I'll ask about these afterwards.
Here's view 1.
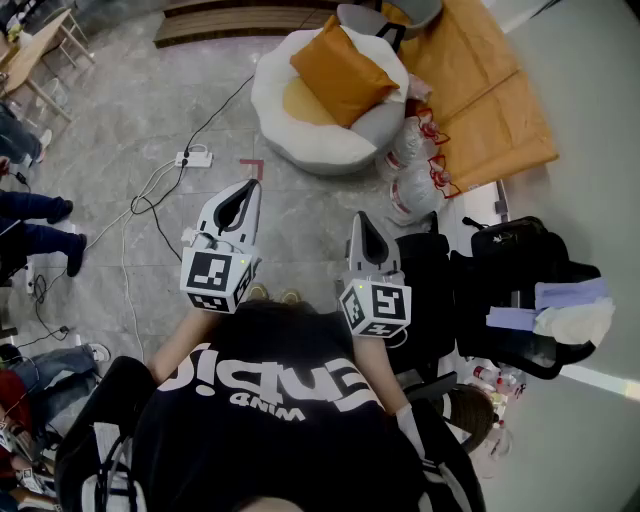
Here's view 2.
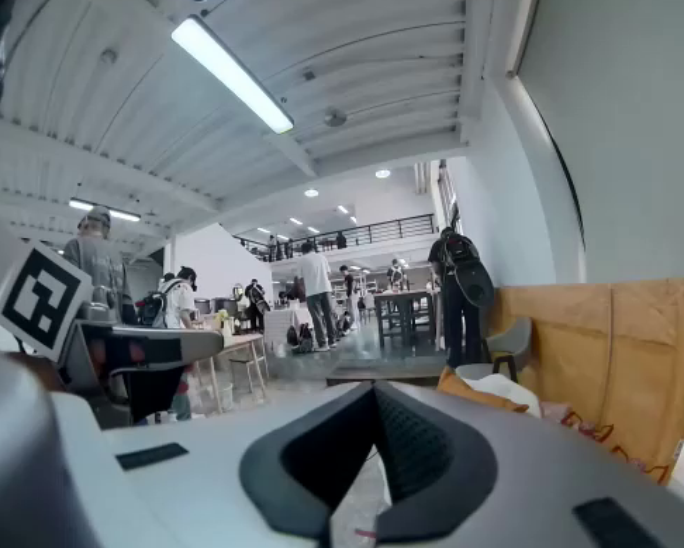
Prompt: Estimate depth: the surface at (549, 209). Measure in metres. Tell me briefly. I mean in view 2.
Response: Approximately 0.86 meters.

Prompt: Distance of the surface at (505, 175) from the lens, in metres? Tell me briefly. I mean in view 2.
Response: Estimated at 1.27 meters.

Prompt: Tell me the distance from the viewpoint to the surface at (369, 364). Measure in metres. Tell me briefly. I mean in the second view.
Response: Somewhere near 2.48 meters.

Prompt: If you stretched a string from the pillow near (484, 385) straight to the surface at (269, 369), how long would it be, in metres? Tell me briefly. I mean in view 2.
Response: Around 2.88 meters.

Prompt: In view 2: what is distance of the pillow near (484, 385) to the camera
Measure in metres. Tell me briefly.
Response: Looks like 0.89 meters.

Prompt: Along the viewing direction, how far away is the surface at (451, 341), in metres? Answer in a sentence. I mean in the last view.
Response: It's 1.82 meters away.

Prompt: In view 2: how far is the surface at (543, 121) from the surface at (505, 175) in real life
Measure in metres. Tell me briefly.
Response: Straight line: 0.50 meters.

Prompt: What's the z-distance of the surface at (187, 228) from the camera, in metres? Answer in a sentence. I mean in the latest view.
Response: I'd say 3.72 meters.

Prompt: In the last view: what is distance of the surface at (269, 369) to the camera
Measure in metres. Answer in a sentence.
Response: The surface at (269, 369) sits about 2.95 meters away.

